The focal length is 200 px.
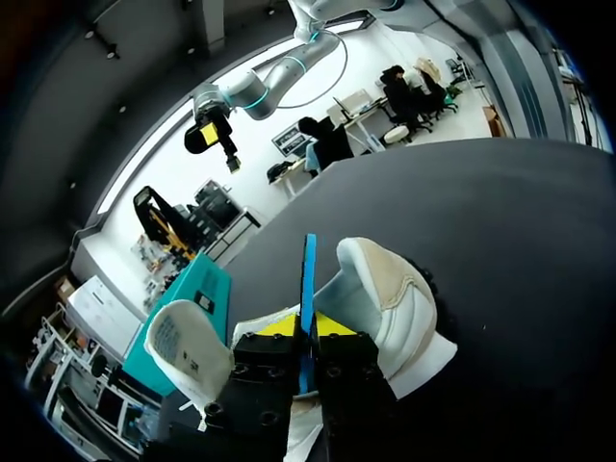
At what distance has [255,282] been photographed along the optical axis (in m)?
0.49

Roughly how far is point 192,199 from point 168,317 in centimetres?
313.3

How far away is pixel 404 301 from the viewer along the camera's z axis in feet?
0.28

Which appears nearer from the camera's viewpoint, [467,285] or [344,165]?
[467,285]

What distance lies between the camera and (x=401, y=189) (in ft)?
1.16

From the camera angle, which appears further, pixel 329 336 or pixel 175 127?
pixel 175 127

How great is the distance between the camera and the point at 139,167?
2.28 metres

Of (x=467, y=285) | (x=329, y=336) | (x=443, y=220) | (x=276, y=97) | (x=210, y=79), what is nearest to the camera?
(x=329, y=336)

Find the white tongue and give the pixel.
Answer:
(187, 346)

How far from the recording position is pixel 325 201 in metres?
0.59

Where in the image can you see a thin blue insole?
[310, 274]

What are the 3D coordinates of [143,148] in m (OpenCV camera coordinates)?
(-2.364, -1.270, 2.045)

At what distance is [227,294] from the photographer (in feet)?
1.79

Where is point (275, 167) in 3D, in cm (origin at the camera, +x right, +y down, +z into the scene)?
(-44.8, -98.9, 282.2)

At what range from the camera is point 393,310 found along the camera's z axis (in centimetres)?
8.6

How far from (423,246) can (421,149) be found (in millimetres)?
335

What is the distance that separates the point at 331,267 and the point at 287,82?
0.59 meters

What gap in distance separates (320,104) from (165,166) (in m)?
2.74

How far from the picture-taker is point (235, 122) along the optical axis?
2641 millimetres
